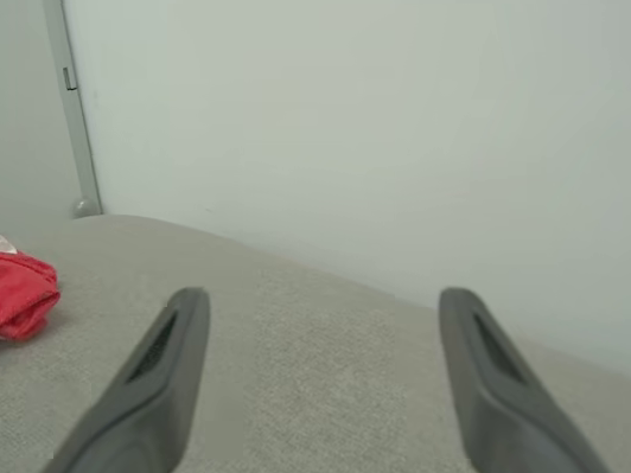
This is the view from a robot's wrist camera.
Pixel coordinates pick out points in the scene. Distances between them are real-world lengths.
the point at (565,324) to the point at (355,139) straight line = 313 millimetres
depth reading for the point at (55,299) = 430 millimetres
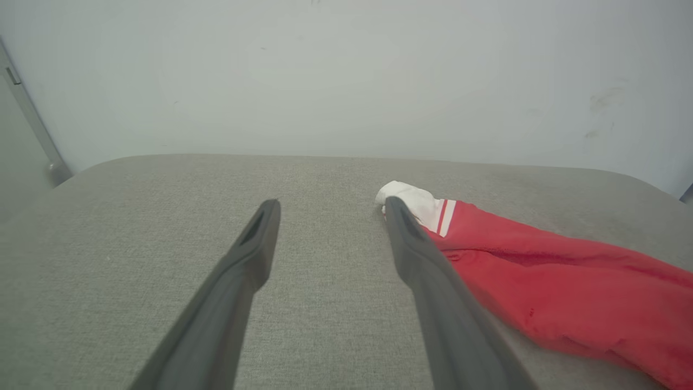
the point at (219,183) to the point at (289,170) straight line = 105 millimetres
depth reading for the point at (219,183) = 387 millimetres
